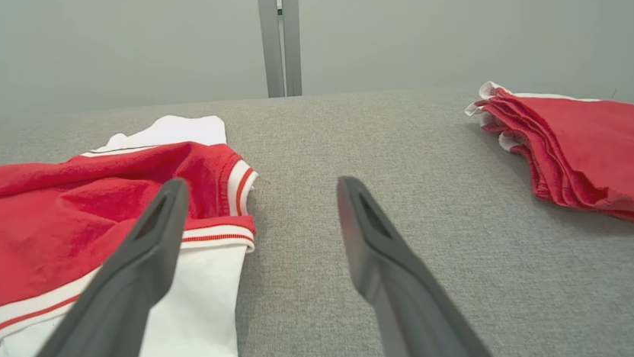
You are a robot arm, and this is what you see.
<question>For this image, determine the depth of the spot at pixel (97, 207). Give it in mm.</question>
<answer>244 mm</answer>
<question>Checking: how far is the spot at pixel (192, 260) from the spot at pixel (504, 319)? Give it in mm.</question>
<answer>175 mm</answer>
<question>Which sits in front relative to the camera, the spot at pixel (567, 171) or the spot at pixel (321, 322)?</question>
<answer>the spot at pixel (321, 322)</answer>
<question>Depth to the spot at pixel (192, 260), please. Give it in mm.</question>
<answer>205 mm</answer>
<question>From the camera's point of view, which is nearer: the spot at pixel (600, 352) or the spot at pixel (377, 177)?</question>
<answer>the spot at pixel (600, 352)</answer>
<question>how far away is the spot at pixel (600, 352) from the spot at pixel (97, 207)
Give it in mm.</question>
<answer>304 mm</answer>
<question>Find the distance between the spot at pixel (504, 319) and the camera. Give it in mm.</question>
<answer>228 mm</answer>
